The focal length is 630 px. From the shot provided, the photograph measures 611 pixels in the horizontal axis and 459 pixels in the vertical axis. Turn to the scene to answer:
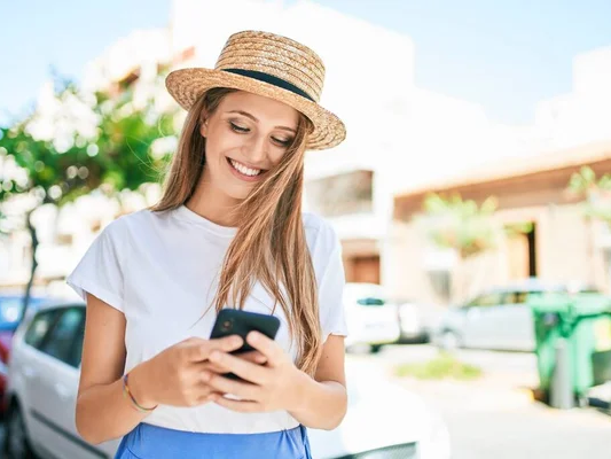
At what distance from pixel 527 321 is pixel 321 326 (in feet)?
43.2

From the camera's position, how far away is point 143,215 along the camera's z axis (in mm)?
1649

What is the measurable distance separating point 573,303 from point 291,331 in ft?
21.7

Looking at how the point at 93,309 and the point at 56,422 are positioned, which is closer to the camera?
the point at 93,309

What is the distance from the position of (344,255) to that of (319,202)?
8.99 ft

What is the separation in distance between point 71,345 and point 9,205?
4029 mm

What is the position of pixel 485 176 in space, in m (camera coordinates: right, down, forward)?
(5.76, -1.71, 20.31)

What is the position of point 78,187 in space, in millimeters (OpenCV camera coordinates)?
(-2735, -504, 7651)

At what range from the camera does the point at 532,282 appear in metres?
14.7

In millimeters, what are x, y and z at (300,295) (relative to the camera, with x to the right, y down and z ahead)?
(-11, 160, 1537)

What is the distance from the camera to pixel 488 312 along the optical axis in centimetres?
1435

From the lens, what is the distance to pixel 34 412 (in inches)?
181

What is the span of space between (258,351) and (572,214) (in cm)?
1909

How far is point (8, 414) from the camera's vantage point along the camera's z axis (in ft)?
17.7

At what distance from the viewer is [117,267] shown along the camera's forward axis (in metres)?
1.53

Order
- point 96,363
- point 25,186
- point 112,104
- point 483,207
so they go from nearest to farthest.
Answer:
point 96,363 → point 25,186 → point 112,104 → point 483,207

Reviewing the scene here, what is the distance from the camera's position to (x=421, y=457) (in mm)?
2896

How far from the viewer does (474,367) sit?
9443 mm

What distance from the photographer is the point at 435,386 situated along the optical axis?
887 cm

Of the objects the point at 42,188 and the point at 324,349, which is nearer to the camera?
the point at 324,349

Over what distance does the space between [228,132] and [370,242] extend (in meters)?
23.6

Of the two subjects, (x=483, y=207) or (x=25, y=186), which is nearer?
(x=25, y=186)

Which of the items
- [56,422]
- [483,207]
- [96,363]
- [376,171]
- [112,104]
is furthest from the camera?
[376,171]
